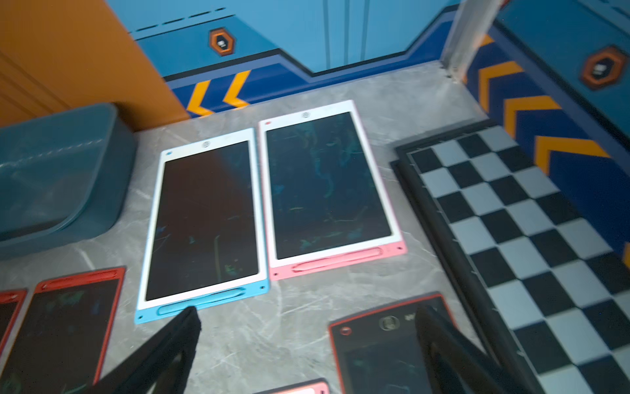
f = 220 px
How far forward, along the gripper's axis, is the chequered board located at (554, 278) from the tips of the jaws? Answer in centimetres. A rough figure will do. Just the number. 11
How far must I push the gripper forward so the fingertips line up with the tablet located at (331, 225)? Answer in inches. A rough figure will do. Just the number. 8
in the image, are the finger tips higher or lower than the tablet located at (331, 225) lower
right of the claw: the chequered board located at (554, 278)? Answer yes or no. yes
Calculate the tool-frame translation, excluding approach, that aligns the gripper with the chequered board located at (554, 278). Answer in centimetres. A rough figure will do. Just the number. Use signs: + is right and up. (26, -9)
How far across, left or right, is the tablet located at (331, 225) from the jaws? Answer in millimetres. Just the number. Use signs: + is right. 32
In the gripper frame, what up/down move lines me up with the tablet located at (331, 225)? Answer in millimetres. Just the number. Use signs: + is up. -98
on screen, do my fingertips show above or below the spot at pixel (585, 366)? above
